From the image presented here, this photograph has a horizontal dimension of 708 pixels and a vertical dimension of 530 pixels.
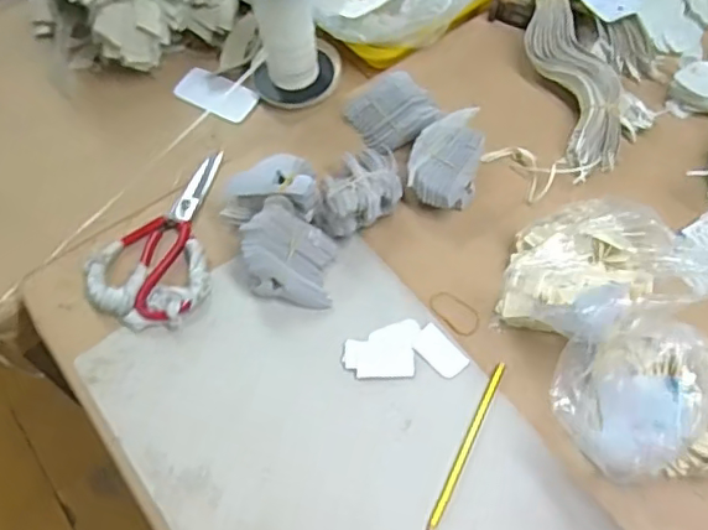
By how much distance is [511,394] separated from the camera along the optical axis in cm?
63.1

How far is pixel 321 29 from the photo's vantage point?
80.8cm

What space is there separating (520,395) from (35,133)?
64.3cm

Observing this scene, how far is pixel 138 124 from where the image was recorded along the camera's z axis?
33.68 inches

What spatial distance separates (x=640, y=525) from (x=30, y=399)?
1.205 metres

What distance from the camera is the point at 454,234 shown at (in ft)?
2.389

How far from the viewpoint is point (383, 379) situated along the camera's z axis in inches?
25.31

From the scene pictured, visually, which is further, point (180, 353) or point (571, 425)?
point (180, 353)

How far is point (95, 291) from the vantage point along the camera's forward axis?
67.5 centimetres

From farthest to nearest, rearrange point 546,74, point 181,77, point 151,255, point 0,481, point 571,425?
point 0,481
point 181,77
point 546,74
point 151,255
point 571,425

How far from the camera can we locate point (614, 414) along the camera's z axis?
59.1cm

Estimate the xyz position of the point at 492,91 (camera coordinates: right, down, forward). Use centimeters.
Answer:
(15.8, -19.9, 79.4)

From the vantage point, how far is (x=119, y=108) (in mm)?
865

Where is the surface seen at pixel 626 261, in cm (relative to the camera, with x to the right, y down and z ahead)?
(26.1, -0.3, 66.5)

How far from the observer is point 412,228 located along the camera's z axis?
0.732 meters

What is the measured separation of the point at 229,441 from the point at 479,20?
585 millimetres

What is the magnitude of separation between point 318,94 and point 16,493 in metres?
1.012

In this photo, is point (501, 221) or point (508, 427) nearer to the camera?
point (508, 427)

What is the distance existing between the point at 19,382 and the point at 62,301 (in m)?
0.832

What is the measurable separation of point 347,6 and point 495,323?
0.420m

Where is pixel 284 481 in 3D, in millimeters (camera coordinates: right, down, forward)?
(-61, 188, 604)

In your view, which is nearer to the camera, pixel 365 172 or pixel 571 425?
pixel 571 425

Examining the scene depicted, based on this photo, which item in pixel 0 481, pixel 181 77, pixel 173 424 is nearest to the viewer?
pixel 173 424
